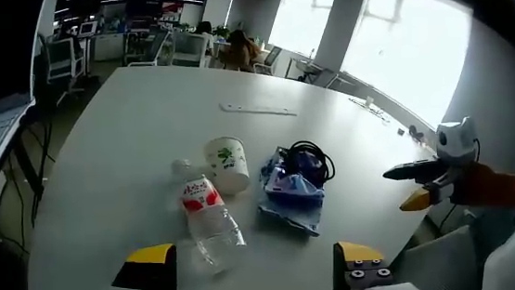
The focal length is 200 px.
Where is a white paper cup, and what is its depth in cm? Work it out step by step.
Pixel: (224, 152)
Edges: (221, 138), (233, 193)
Span in the image = sqrt((233 - 221)^2 + (193 - 138)^2) = 56 px
True span: about 9.4 cm
Distance = focal length * true span / span in the image = 200 * 9.4 / 56 = 33.6 cm
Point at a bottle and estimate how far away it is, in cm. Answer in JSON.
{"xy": [213, 228], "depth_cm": 20.9}
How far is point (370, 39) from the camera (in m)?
2.12
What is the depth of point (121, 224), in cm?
21.2
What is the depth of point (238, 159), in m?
0.31
